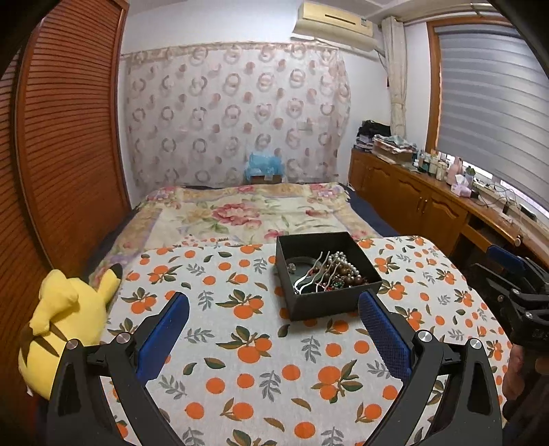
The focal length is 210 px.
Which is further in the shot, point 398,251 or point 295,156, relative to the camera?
point 295,156

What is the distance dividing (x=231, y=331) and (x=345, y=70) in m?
2.447

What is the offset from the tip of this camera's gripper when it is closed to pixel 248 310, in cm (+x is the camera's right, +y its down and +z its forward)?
(-3.6, 7.3, 15.0)

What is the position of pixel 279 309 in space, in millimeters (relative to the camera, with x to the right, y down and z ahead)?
(7, 107, 285)

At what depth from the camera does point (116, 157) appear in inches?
35.83

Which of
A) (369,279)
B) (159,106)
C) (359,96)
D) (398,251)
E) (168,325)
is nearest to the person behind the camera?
(168,325)

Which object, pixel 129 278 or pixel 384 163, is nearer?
pixel 129 278

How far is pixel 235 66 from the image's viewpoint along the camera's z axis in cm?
150.7

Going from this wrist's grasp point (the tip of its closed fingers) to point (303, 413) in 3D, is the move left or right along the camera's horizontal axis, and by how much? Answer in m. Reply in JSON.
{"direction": "right", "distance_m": 0.031}

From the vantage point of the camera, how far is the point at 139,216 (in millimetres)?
1000

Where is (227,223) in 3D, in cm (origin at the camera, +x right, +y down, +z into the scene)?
(-23.8, -5.2, 105.4)

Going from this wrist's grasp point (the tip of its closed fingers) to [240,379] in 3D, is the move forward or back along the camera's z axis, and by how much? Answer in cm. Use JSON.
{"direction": "forward", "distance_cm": 6.4}

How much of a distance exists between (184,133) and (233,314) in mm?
2006

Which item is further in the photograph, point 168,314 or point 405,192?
point 405,192

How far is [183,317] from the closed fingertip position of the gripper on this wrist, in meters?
0.059

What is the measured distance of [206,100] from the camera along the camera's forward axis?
5.369 ft

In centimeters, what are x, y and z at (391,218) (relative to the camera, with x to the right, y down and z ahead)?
(102.9, -13.6, 164.5)

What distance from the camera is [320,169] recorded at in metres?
2.155

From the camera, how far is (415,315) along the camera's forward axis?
0.263 meters

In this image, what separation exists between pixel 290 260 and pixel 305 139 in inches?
76.93

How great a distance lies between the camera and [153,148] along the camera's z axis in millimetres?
1743

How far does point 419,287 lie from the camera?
0.314 metres

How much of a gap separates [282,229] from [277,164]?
122.0 centimetres

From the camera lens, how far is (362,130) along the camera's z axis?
76.66 inches

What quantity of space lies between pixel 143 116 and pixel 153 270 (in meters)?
2.021

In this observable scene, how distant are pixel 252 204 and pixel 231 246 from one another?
2.915ft

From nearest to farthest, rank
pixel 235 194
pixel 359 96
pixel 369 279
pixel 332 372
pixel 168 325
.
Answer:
pixel 168 325 → pixel 332 372 → pixel 369 279 → pixel 235 194 → pixel 359 96
